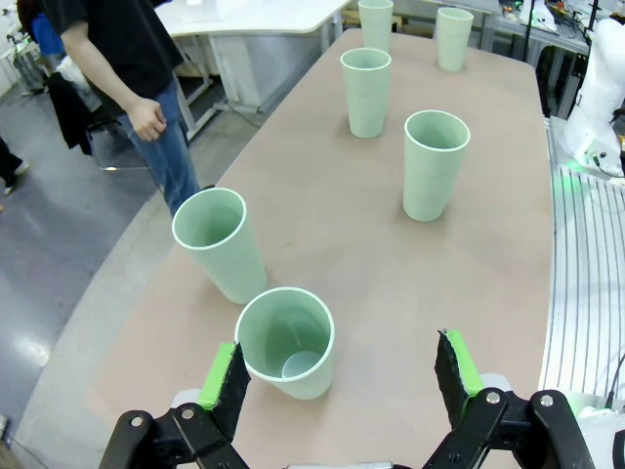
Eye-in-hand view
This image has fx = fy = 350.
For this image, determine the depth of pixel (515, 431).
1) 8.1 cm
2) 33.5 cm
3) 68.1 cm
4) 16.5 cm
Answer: 1
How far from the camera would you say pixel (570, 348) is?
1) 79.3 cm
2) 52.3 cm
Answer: 2
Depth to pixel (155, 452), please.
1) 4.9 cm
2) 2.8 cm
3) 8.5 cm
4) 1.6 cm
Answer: 3
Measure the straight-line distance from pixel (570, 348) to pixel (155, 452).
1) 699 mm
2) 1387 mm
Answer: 1
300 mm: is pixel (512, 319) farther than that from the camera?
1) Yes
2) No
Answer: 1
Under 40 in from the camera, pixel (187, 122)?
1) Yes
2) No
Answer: 2
